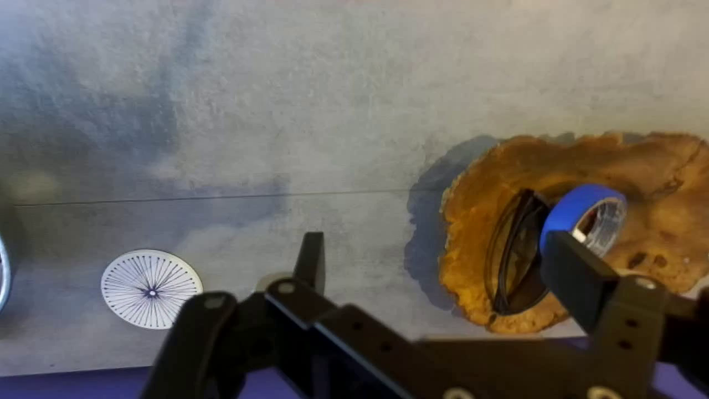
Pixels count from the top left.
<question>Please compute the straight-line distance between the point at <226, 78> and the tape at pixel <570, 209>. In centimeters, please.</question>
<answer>34.0 cm</answer>
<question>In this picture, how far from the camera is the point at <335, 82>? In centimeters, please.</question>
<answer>37.2 cm</answer>
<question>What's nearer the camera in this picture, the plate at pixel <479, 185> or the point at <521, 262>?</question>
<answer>the plate at pixel <479, 185></answer>
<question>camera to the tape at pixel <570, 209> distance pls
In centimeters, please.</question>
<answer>38.3 cm</answer>
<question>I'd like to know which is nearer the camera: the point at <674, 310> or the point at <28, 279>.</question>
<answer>the point at <674, 310></answer>
